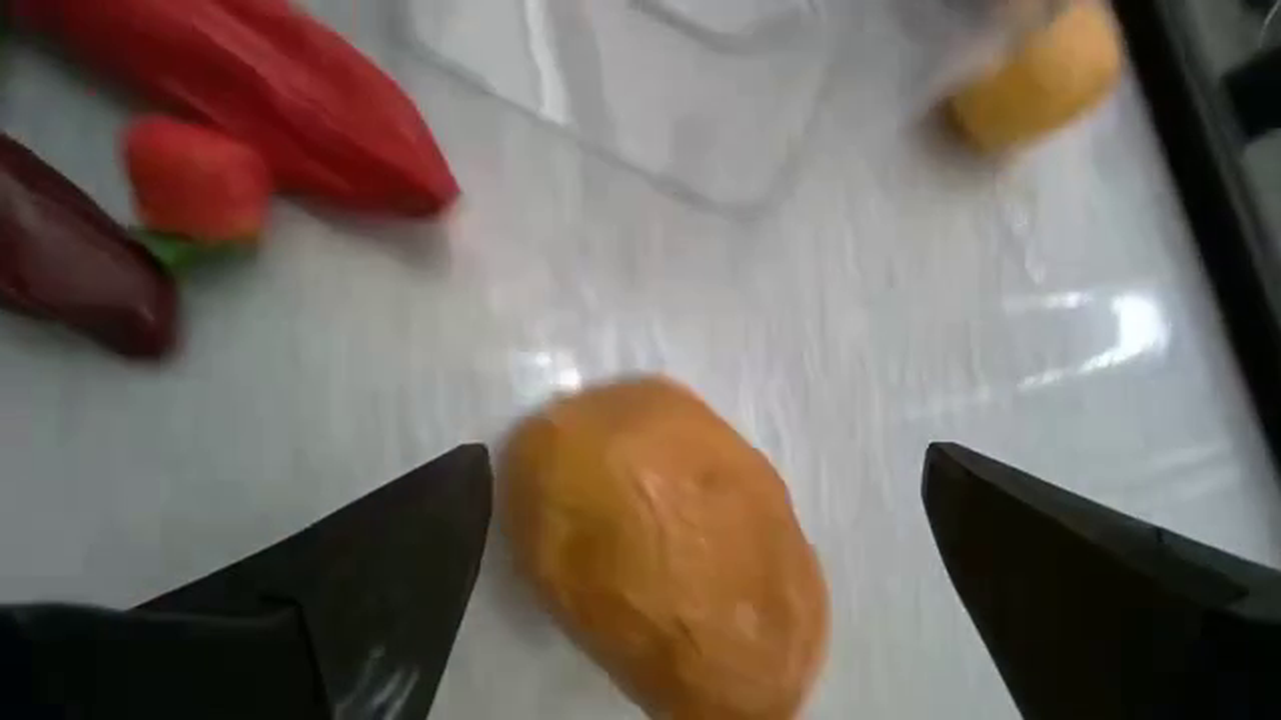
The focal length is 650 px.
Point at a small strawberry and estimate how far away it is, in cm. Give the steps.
Position in the image: (197, 173)
Edges: (179, 235), (207, 129)
Size in the image = sqrt((207 - 179)^2 + (235 - 129)^2) = 110 px
Real size ≈ 2.6 cm
Depth = focal length * real size / size in the image = 650 * 2.6 / 110 = 15.4 cm
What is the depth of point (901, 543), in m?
0.215
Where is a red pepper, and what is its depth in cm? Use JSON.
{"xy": [237, 61], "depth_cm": 15.8}
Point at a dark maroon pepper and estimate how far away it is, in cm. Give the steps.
Position in the image: (83, 279)
Edges: (28, 313), (107, 215)
Size in the image = sqrt((107 - 28)^2 + (313 - 215)^2) = 126 px
Real size ≈ 2.7 cm
Depth = focal length * real size / size in the image = 650 * 2.7 / 126 = 13.9 cm
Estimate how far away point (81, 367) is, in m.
0.158
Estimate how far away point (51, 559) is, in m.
0.147
